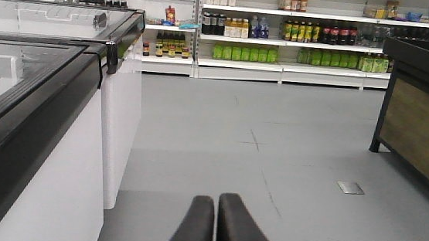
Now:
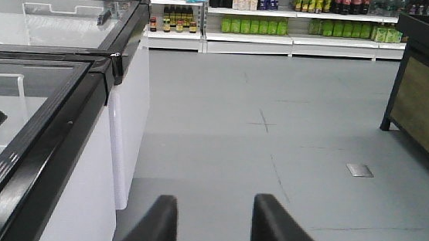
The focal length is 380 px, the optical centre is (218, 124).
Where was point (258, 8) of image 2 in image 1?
[249, 36]
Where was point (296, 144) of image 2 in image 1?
[287, 162]
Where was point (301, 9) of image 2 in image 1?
[290, 38]
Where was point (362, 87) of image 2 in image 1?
[350, 113]
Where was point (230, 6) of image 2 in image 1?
[222, 33]
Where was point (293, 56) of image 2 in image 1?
[283, 82]
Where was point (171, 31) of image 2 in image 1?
[164, 56]
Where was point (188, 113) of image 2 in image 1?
[179, 131]
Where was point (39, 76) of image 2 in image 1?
[33, 54]
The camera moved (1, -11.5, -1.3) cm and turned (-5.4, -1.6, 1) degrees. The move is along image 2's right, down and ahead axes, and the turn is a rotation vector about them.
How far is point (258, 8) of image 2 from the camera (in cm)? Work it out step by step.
In image 1: (249, 36)
Lens distortion: small
Corrected for the turn = (249, 36) rotated by (5.4, 1.6, -1) degrees = (259, -4)
Disparity in y = -4 - 8 = -12 px
Pixels from centre = -4 - 124 = -128 px
Depth = (focal length * move down - pixels from centre * move ahead) / disparity = (380 * (-11.5) - (-128) * (-1.3)) / (-12) = (-4370 - 166.4) / (-12) = -4536.4 / (-12) = 378.0 cm
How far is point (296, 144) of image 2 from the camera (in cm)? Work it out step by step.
In image 1: (287, 162)
Lens distortion: small
Corrected for the turn = (287, 162) rotated by (5.4, 1.6, -1) degrees = (298, 125)
Disparity in y = 125 - 144 = -19 px
Pixels from centre = 125 - 124 = 1 px
Depth = (focal length * move down - pixels from centre * move ahead) / disparity = (380 * (-11.5) - 1 * (-1.3)) / (-19) = (-4370 - (-1.3)) / (-19) = -4368.7 / (-19) = 229.9 cm
